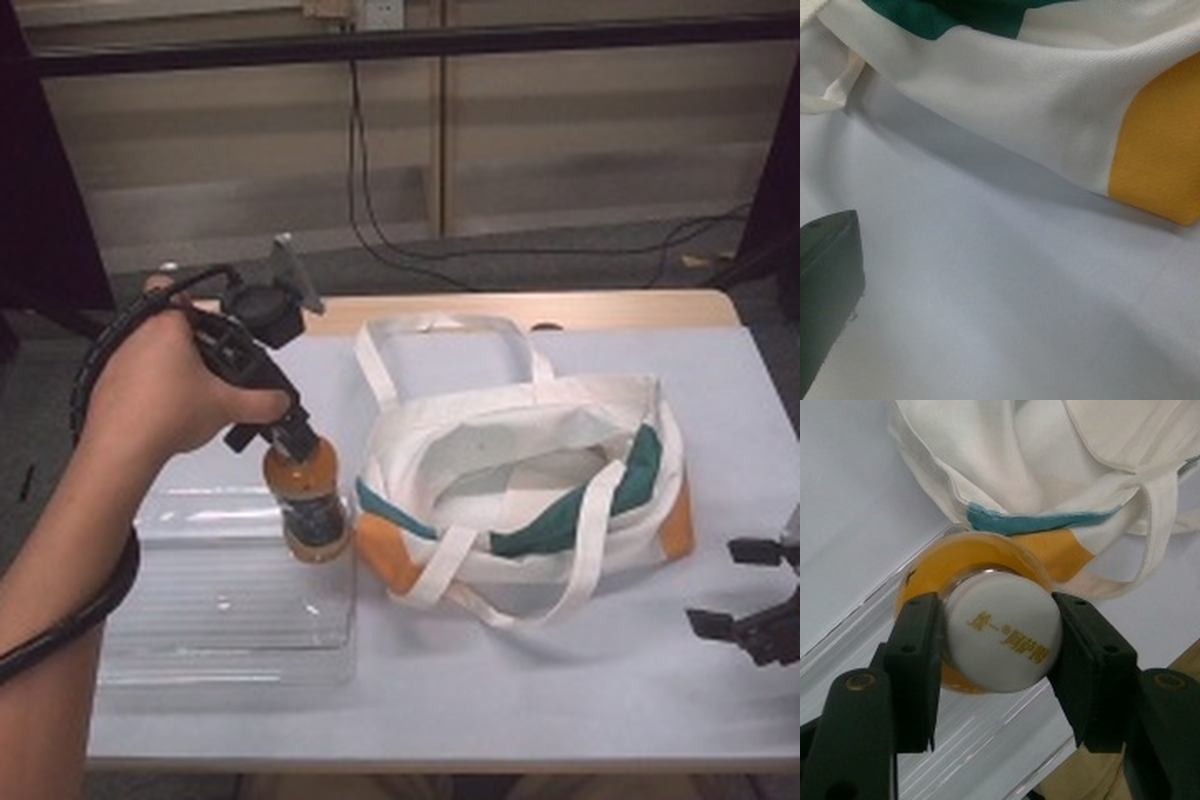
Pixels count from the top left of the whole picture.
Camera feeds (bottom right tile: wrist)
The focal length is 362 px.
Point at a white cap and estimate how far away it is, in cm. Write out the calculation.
Location: (1002, 635)
Edge pixels: (1003, 572), (1003, 692)
Span in the image = 692 - 572 = 120 px
Actual span: about 3.1 cm
Depth = focal length * actual span / span in the image = 362 * 3.1 / 120 = 9.4 cm
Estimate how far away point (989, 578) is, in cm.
9.2
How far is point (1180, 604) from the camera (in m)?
0.315
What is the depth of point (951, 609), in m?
0.092
